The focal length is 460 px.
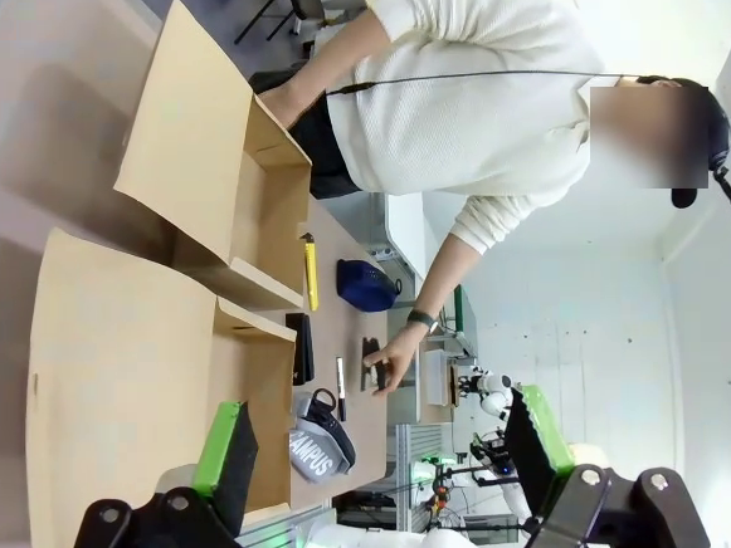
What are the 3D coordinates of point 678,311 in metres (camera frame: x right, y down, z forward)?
(2.449, 0.270, 2.974)

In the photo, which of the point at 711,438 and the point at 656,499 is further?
the point at 711,438

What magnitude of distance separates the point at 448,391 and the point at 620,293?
77.02 inches

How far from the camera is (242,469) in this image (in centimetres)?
11.6

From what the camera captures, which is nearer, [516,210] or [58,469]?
[58,469]

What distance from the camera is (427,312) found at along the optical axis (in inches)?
42.06

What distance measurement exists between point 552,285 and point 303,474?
10.701 ft

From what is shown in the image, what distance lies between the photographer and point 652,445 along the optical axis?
282.1 centimetres

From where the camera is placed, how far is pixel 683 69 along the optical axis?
1998mm

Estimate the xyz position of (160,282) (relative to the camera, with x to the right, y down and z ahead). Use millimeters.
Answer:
(-177, 6, 367)

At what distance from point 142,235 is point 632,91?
2.806 ft

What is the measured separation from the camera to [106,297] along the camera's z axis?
0.312m

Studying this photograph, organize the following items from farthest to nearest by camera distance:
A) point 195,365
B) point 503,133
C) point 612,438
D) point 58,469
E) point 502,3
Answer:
point 612,438, point 503,133, point 502,3, point 195,365, point 58,469

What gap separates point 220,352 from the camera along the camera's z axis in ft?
1.852

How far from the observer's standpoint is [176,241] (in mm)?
507

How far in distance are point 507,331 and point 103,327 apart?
351.4 cm

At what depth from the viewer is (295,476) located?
28.34 inches

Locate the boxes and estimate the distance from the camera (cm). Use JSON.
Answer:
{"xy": [258, 357], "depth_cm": 61.1}
